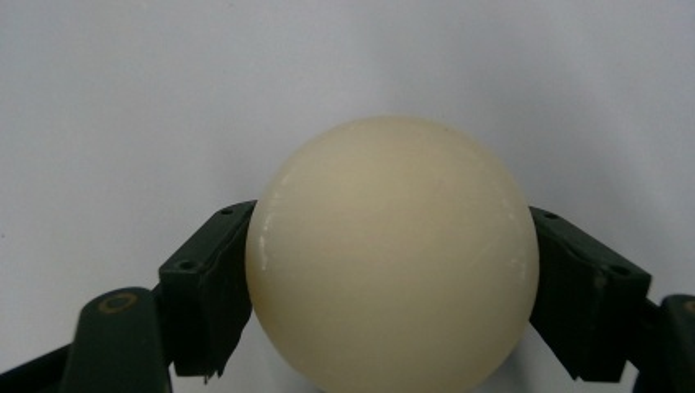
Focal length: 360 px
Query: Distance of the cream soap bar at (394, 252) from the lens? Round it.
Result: about 7 centimeters
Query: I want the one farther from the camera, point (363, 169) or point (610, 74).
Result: point (610, 74)
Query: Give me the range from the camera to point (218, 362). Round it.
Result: about 7 centimeters
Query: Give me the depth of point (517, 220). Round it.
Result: about 8 centimeters
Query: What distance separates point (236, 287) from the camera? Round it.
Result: about 8 centimeters
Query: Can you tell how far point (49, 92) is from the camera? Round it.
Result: about 12 centimeters
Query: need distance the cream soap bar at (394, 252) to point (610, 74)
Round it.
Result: about 9 centimeters
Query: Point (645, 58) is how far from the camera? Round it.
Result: about 11 centimeters
